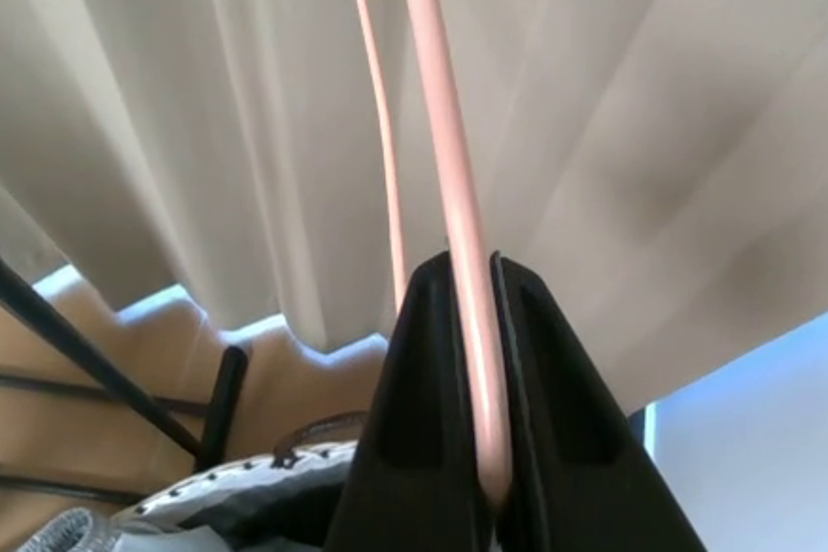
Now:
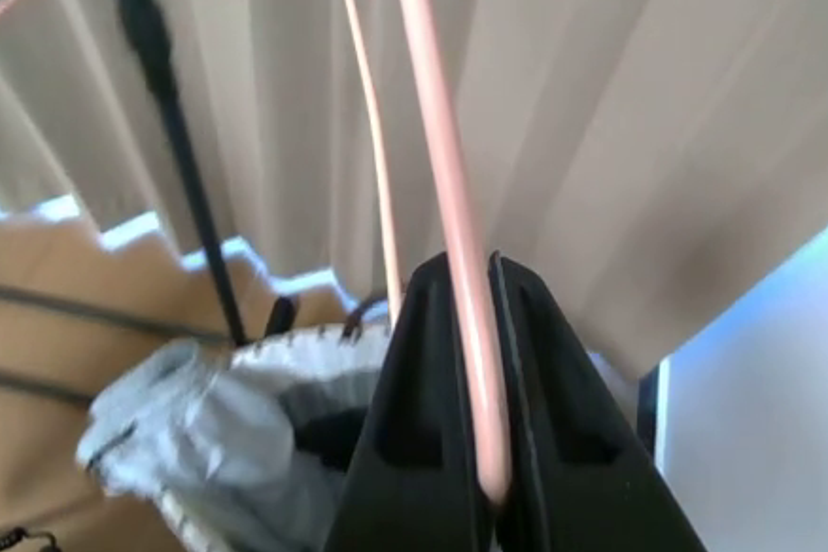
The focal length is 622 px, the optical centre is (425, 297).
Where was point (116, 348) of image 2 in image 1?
[51, 416]
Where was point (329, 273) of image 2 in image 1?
[281, 319]
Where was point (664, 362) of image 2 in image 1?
[654, 405]
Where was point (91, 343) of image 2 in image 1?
[23, 412]
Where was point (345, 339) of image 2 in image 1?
[276, 465]
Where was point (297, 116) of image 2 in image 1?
[216, 184]
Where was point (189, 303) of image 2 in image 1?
[128, 361]
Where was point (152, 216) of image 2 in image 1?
[71, 269]
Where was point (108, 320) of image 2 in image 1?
[39, 385]
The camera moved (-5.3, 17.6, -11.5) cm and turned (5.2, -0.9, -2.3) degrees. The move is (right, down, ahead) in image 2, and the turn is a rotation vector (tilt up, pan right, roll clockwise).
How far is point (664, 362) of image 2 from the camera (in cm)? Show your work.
In image 1: (654, 405)
Lens distortion: small
Without the rotation = (654, 405) rotated by (-5.2, 0.9, 2.3) degrees = (664, 475)
Shift in y = 475 − 362 = 113 px
Pixels from centre = 475 − 297 = 178 px
Depth = (focal length × move down − pixels from centre × move ahead) / shift = (622 × 17.6 − 178 × (-11.5)) / 113 = (10947.2 − (-2047)) / 113 = 12994.2 / 113 = 115.0 cm
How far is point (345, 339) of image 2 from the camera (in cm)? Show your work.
In image 1: (276, 465)
Lens distortion: small
Without the rotation = (276, 465) rotated by (-5.2, 0.9, 2.3) degrees = (274, 520)
Shift in y = 520 − 339 = 181 px
Pixels from centre = 520 − 297 = 223 px
Depth = (focal length × move down − pixels from centre × move ahead) / shift = (622 × 17.6 − 223 × (-11.5)) / 181 = (10947.2 − (-2564.5)) / 181 = 13511.7 / 181 = 74.7 cm
